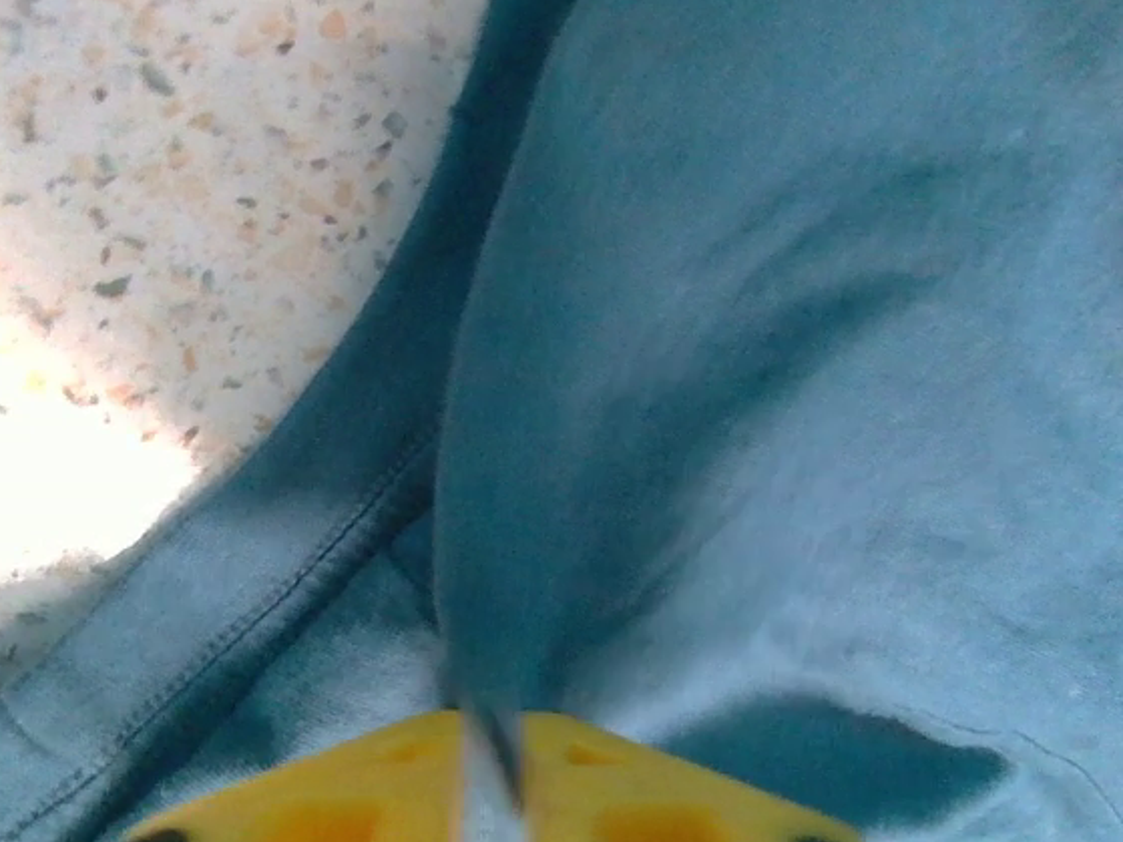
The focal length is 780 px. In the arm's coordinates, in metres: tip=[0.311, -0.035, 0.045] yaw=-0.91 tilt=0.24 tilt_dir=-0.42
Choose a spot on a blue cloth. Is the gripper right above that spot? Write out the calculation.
Blue cloth: pixel (706, 445)
Going straight down, the gripper lands at: (466, 672)
Gap right in the image ≈ 0.036 m
Gap up in the image ≈ 0.027 m
Image right, in the arm's axes = (cos(yaw), sin(yaw)) = (cos(-0.91), sin(-0.91)) = (0.614, -0.790)
Image up, in the arm's axes = (-sin(yaw), cos(yaw)) = (0.790, 0.614)
Move = gap right * image right + gap up * image up = 0.036 * (0.614, -0.790) + 0.027 * (0.790, 0.614) = (0.043, -0.012) m
Goal = tip + move = (0.311, -0.035) + (0.043, -0.012) = (0.354, -0.047) m
Distance to move = sqrt(0.043^2 + (-0.012)^2) = 0.045 m
Lined up (within 0.02 m)? 0.045 >= 0.02, so no
